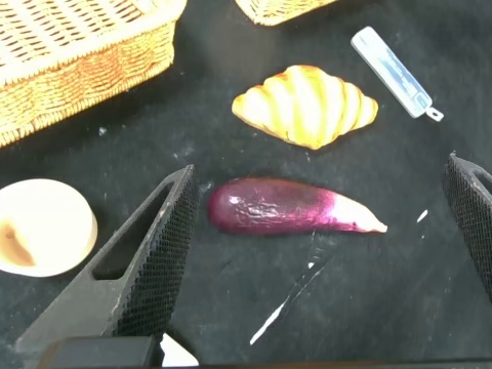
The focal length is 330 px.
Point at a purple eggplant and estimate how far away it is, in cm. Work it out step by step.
Location: (291, 208)
Opposite edges: (297, 182), (297, 232)
Size in the image = 232 - 182 = 50 px
True size: about 4.0 cm
Distance from the camera = focal length * true size / size in the image = 330 * 4.0 / 50 = 26.4 cm
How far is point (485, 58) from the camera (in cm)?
51.8
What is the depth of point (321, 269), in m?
0.29
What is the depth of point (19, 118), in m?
0.22
